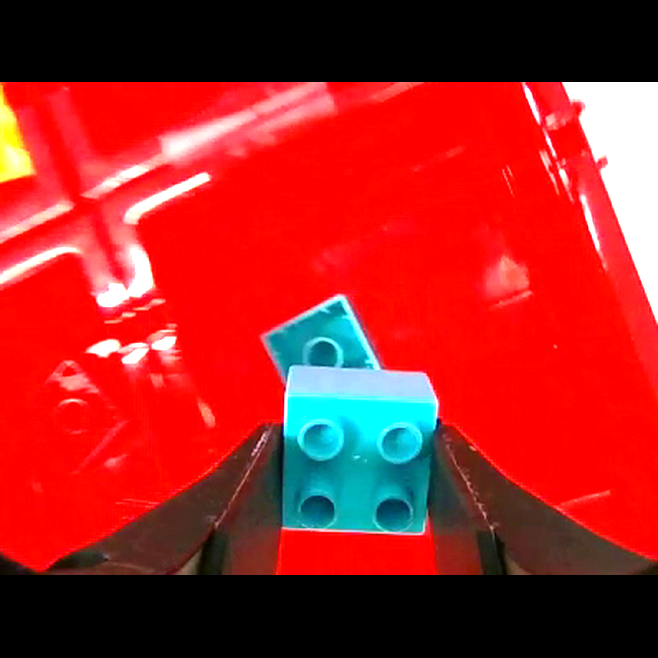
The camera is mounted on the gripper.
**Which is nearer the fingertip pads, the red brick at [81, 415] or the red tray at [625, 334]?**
red tray

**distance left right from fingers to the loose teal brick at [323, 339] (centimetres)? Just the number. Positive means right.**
-1

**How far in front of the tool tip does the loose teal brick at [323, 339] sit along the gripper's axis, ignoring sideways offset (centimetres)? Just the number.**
6

